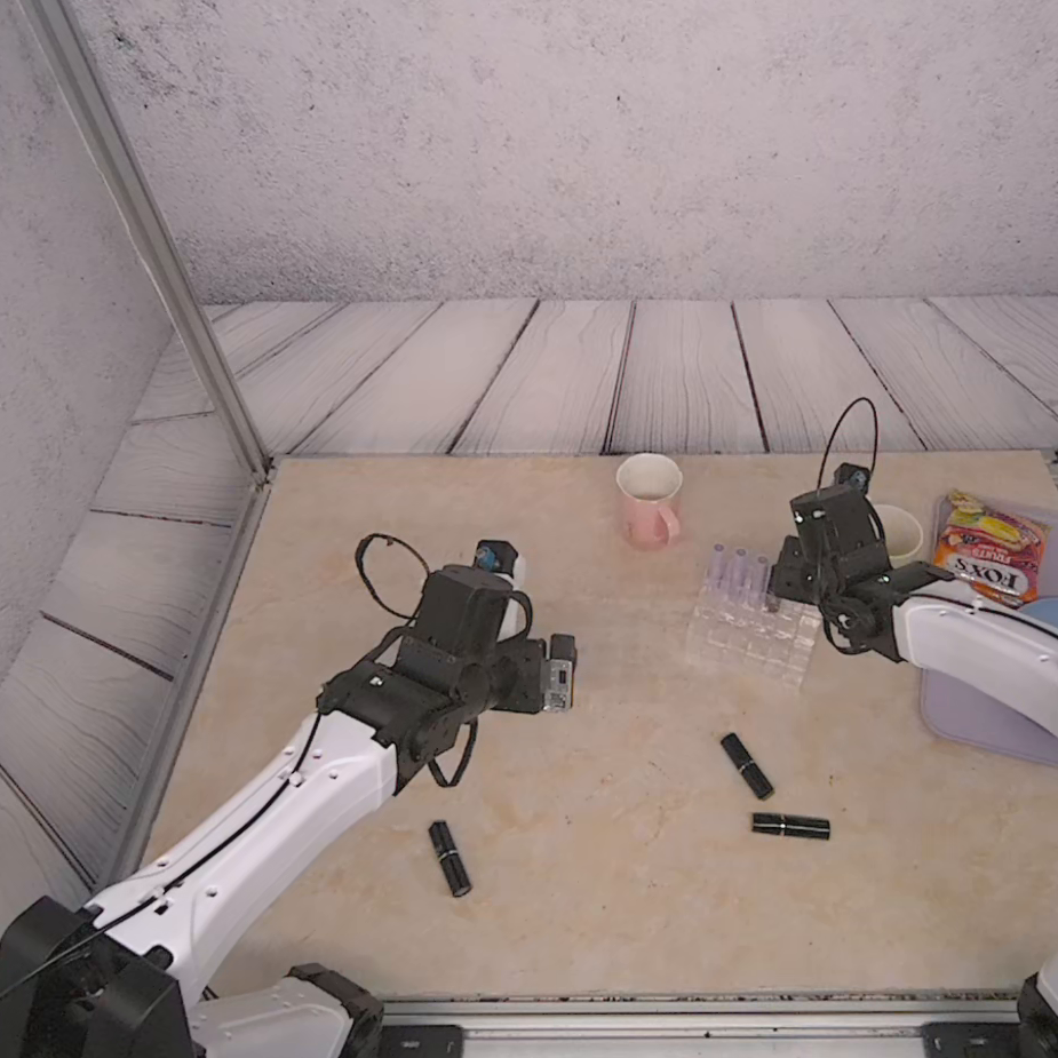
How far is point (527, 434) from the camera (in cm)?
124.1
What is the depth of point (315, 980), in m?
0.67
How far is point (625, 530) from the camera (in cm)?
109.6
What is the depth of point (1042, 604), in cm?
103.9
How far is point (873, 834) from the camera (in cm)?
88.9
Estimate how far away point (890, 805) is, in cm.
90.5
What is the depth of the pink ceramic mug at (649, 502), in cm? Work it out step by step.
Actual size ≈ 12.8 cm
Opposite edges: (649, 451), (649, 553)
Apparent size = 553 - 451 = 102 px
Focal length ≈ 860 px
Depth = focal length · actual size / apparent size = 860 · 12.8 / 102 = 107.9 cm
